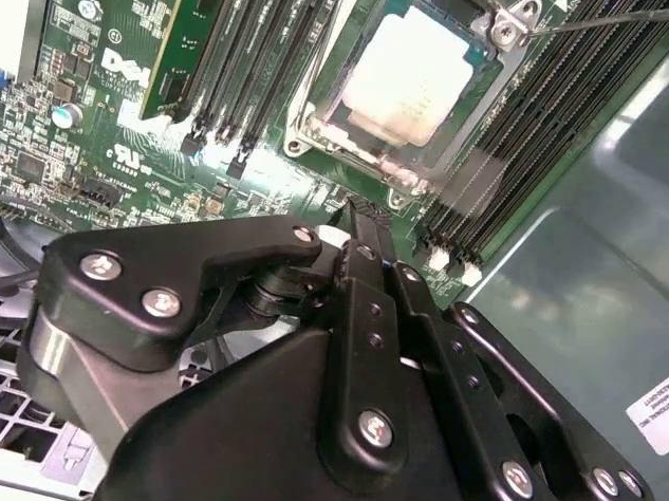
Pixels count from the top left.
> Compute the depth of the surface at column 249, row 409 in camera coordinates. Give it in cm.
6.3 cm
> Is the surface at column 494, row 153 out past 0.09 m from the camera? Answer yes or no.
yes
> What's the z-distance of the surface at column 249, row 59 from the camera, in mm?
167 mm
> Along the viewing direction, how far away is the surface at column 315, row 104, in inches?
6.9 in
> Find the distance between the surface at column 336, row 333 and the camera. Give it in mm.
84 mm
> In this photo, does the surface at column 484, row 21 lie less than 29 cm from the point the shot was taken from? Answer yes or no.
yes
